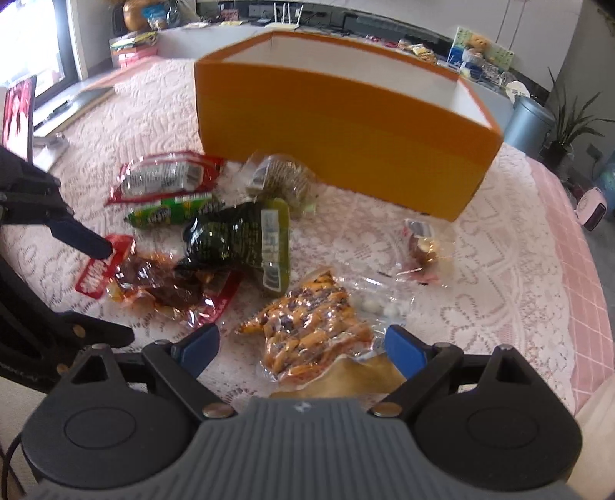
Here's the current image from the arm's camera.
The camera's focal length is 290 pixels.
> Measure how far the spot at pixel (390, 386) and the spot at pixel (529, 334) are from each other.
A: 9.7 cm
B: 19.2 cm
B: 19.2 cm
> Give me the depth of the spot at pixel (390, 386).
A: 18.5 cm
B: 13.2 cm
B: 13.2 cm
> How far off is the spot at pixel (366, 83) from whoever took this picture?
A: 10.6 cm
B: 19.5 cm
B: 19.5 cm
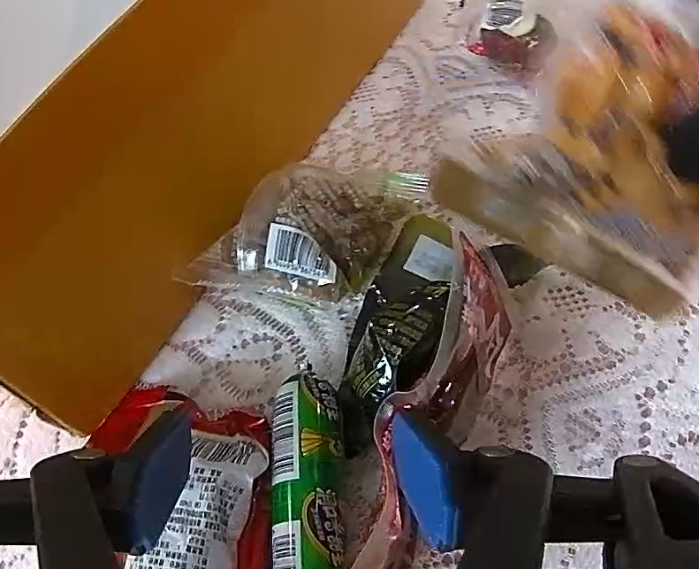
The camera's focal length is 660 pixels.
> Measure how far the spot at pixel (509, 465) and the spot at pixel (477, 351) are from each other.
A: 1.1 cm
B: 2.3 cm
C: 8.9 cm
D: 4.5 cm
C: 8.9 cm
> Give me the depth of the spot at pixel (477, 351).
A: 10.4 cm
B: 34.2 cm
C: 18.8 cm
C: 18.8 cm
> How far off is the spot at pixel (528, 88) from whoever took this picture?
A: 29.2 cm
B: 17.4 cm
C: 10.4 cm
A: 29.2 cm
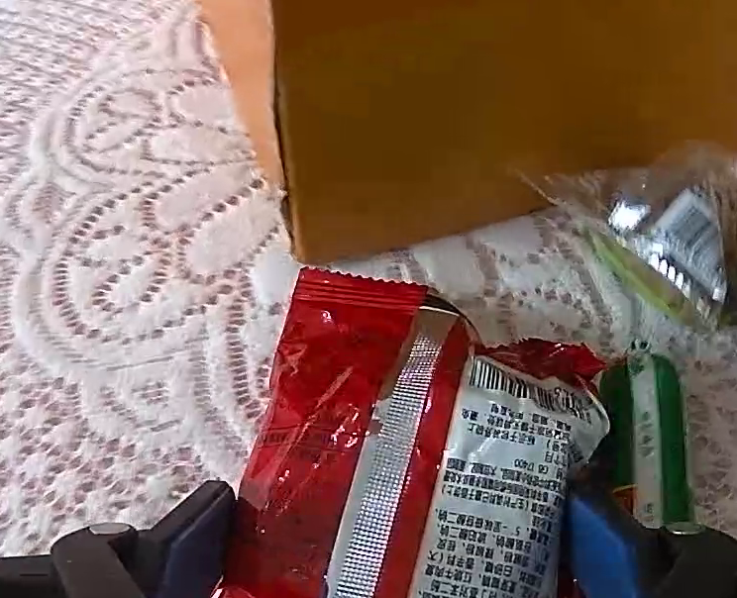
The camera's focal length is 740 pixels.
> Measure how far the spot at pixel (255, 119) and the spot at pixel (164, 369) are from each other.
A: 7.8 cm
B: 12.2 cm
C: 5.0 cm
A: 7.8 cm
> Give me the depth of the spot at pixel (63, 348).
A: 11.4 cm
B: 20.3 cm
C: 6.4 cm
B: 20.3 cm
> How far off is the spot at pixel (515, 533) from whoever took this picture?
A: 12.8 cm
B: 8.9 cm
A: 12.8 cm
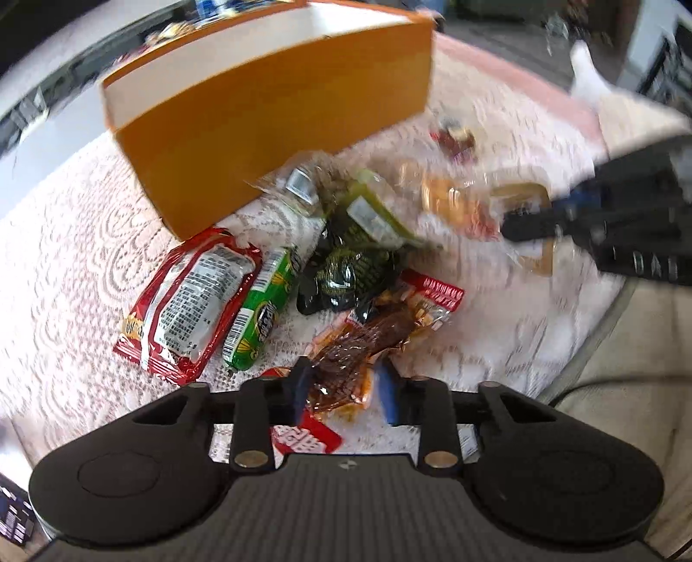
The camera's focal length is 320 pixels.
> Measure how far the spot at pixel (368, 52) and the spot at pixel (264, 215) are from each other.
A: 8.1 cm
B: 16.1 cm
B: 16.1 cm
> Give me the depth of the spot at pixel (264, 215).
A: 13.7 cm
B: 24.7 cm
B: 24.7 cm
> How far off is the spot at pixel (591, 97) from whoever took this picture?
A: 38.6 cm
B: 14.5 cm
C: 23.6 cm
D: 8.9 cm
A: 38.6 cm
